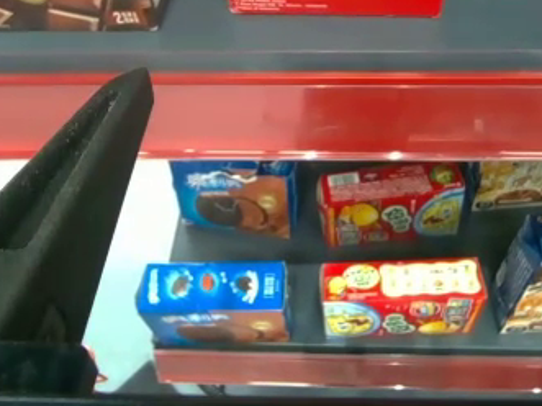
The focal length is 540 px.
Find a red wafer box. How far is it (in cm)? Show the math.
Pixel: (385, 297)
Endpoints: (323, 301), (487, 295)
Size in the image = √((487 - 323)² + (301 - 295)²) = 164 px
Real size ≈ 14.0 cm
Distance from the camera = focal length · real size / size in the image = 540 · 14.0 / 164 = 46.1 cm
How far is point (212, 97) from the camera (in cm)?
21.7
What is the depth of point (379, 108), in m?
0.218
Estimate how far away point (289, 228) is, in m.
0.564
